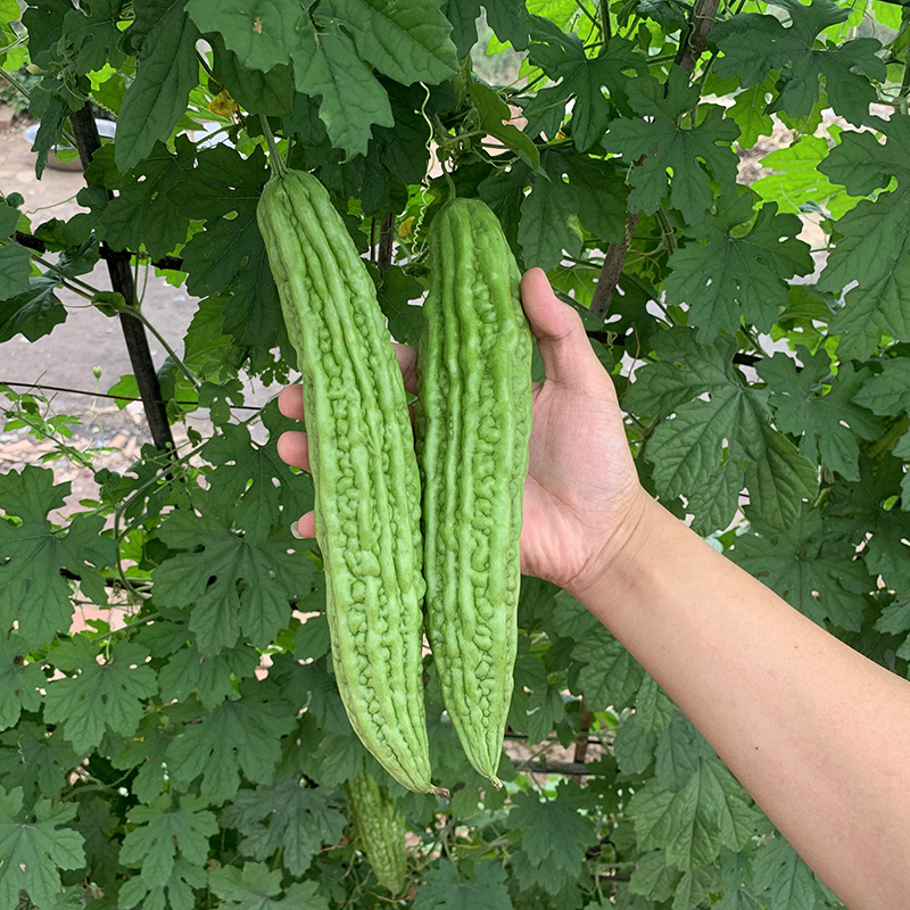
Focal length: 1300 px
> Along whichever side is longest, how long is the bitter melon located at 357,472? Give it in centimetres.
27.2 cm
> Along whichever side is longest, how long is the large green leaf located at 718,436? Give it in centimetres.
12.6 cm
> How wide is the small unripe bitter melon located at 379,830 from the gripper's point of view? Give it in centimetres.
3.4 cm
